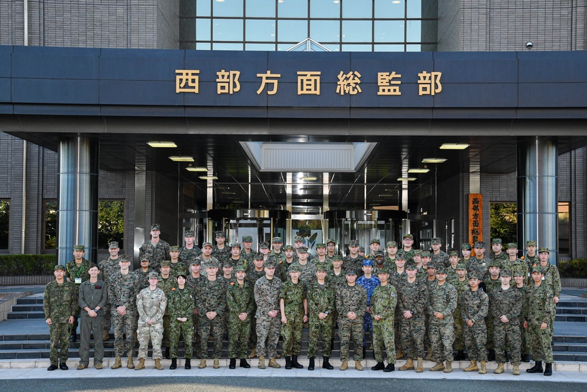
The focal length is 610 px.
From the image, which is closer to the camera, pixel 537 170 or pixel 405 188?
pixel 537 170

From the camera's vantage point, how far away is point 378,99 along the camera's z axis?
12.3 m

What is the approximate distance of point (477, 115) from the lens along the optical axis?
12.4 meters

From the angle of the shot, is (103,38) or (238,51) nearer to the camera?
(238,51)

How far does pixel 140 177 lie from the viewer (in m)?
20.3

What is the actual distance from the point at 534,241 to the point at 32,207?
52.7 ft

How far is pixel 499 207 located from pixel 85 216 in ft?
46.1

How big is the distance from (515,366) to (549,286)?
1.73 metres

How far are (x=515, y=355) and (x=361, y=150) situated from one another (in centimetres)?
911

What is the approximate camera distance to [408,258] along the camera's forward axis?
38.1 ft

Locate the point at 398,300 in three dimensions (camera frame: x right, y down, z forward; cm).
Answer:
(177, 176, 1031)

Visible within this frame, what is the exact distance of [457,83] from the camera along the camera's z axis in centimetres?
1228

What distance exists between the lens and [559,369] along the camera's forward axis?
1026 centimetres

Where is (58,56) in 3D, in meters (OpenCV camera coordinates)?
(-4.63, -2.76, 11.98)

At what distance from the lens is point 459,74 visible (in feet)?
40.2

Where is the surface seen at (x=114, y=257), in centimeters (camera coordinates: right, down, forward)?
(-330, 114, 1123)

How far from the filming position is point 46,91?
1205 cm

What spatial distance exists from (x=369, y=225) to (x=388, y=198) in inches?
112

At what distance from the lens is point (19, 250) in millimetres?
20391

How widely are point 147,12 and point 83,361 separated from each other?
1314 cm

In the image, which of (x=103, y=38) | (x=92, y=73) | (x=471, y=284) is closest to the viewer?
(x=471, y=284)

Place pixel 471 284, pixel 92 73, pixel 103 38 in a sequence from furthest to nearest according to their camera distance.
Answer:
pixel 103 38 > pixel 92 73 > pixel 471 284

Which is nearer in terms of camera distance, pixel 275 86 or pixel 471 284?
pixel 471 284
